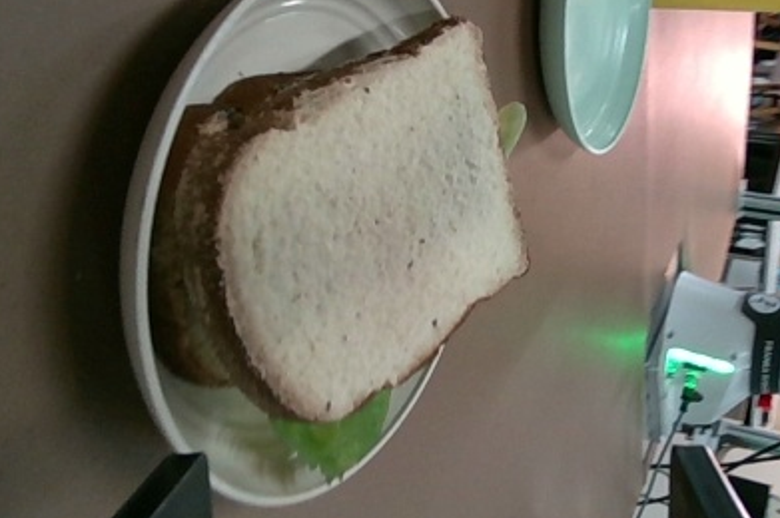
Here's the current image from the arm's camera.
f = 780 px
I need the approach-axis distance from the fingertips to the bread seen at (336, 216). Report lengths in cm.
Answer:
8.2 cm more.
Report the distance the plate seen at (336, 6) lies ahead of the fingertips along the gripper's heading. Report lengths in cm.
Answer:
13.3 cm.
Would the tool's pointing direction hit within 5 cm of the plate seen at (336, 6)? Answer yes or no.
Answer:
no
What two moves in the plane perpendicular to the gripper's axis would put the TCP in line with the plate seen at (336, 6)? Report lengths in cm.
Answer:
Go 4.9 cm left and 11.3 cm up.
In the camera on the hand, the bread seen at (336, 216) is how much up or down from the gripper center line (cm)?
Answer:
Jog 4.2 cm up.
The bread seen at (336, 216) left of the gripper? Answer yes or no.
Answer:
yes
